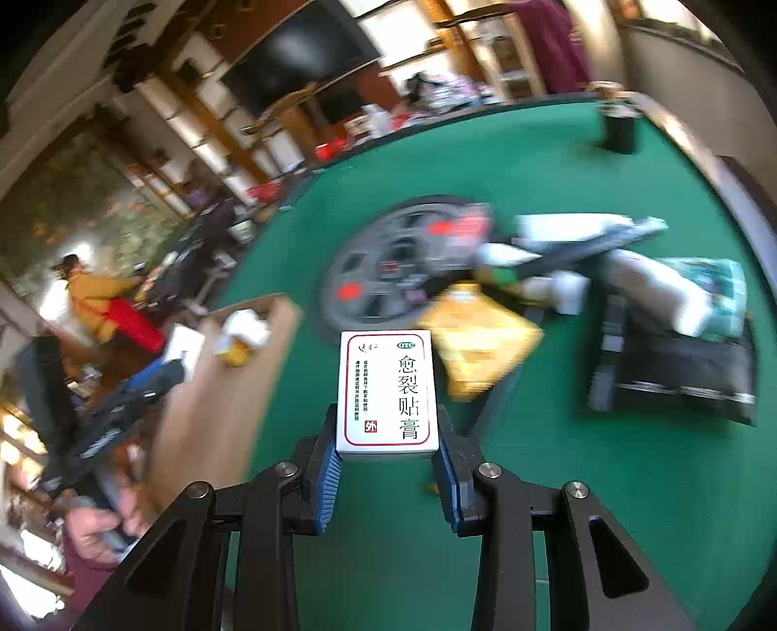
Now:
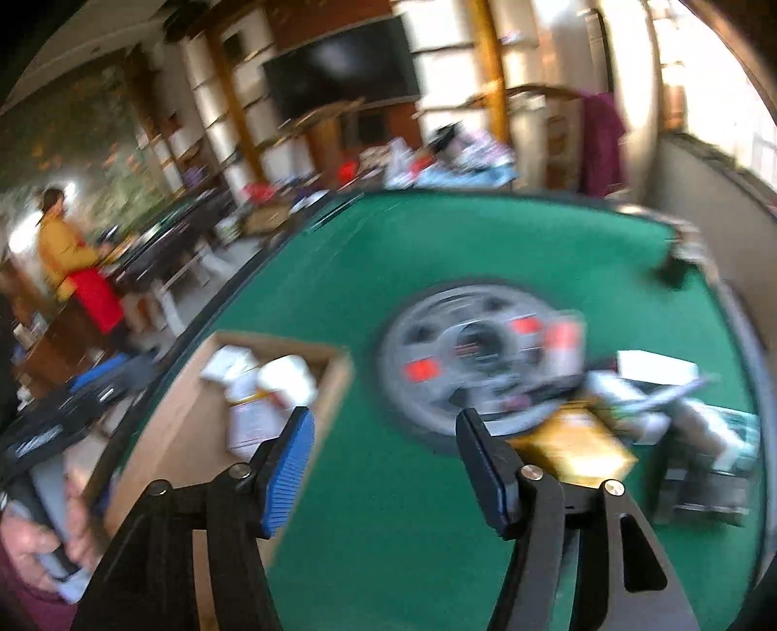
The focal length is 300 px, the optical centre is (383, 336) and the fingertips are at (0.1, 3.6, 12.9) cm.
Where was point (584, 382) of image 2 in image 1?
[476, 257]
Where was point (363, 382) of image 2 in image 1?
[309, 314]
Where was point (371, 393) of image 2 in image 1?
[315, 321]
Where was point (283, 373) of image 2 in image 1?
[240, 322]
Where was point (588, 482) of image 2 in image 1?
[473, 357]
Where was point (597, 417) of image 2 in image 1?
[496, 292]
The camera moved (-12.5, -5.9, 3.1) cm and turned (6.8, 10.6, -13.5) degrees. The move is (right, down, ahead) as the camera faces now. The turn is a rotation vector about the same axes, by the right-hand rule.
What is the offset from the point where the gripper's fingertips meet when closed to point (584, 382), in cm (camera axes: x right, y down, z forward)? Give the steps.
In image 1: (476, 257)
Lens distortion: too large to triangulate
Estimated depth ≈ 22.3 cm
Right of the camera ≈ 18.1 cm
Down from the camera ≈ 4.1 cm
From the fingertips = (right, down, depth) − fingertips = (18.1, 4.1, 22.3) − (0.1, 3.6, 12.9) = (18.0, 0.5, 9.4) cm
Between the fingers? no
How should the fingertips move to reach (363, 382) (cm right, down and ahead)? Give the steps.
In image 1: (309, 314)
Lens distortion: small
Without the rotation = (309, 314) rotated by (-6.8, -10.6, 13.5) degrees = (251, 325)
Disparity in x = 251 − 363 = -112 px
Pixels from centre = 251 − 383 = -132 px
Depth = (focal length × move right − pixels from centre × move ahead) / disparity = (300 × (-12.5) − (-132) × 3.1) / (-112) = (-3750 − (-409.2)) / (-112) = -3340.8 / (-112) = 29.8 cm
Right of the camera = (x − centre x) × depth / focal length = (363 − 383) × 29.8 / 300 = -2.0 cm
Down from the camera = (y − centre y) × depth / focal length = (382 − 336) × 29.8 / 300 = 4.6 cm
From the fingertips = (right, down, depth) − fingertips = (-2.0, 4.6, 29.8) − (0.1, 3.6, 12.9) = (-2.1, 1.0, 16.9) cm
Between the fingers? no
